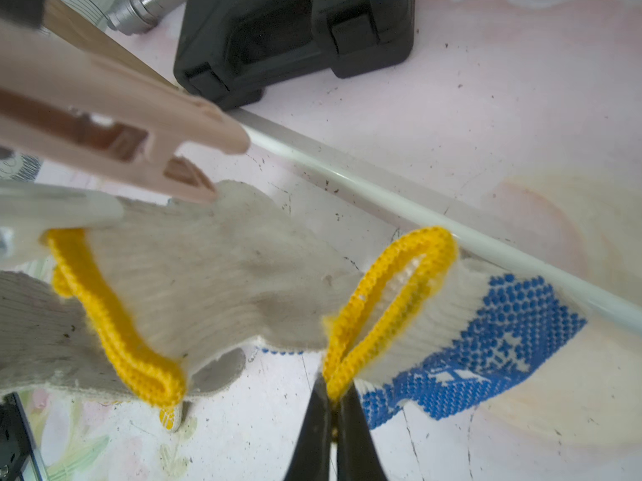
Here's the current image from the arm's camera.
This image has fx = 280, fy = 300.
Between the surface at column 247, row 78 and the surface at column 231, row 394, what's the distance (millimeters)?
roughly 273 mm

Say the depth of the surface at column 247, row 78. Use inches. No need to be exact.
11 in.

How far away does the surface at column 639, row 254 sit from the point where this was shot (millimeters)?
Maybe 153 mm.

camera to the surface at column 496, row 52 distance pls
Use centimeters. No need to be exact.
The camera is 20 cm from the surface at column 496, row 52.

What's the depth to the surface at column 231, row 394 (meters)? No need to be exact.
About 0.26 m from the camera.

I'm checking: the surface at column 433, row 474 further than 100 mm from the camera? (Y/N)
Y

